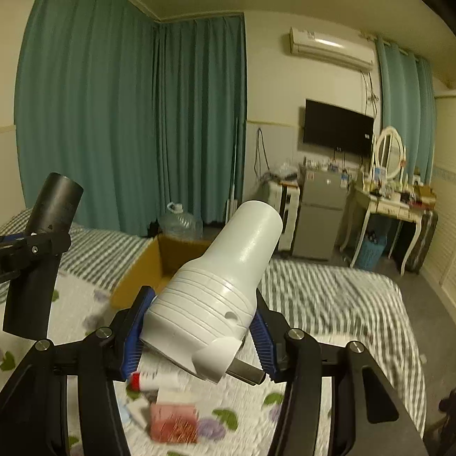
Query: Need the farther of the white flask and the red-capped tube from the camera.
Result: The red-capped tube.
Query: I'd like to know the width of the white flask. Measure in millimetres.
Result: Approximately 38 millimetres.
